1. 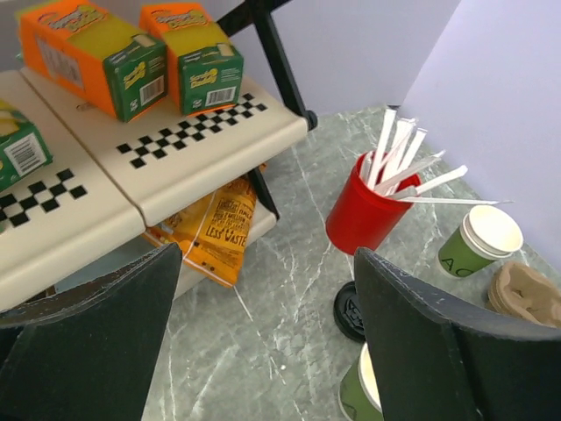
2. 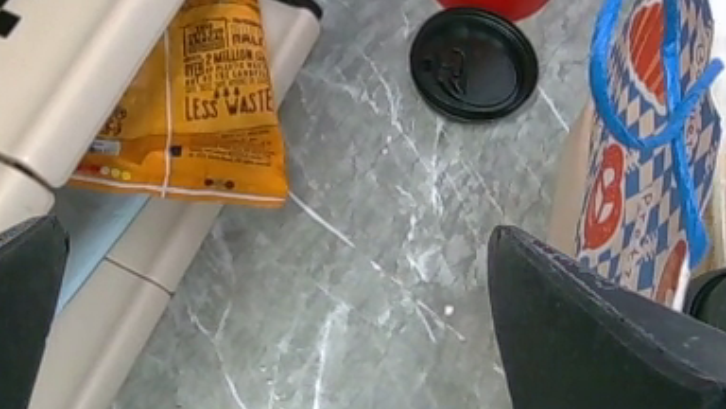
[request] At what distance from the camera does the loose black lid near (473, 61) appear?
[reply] 0.543 m
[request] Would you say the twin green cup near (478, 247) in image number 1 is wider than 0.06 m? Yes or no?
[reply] yes
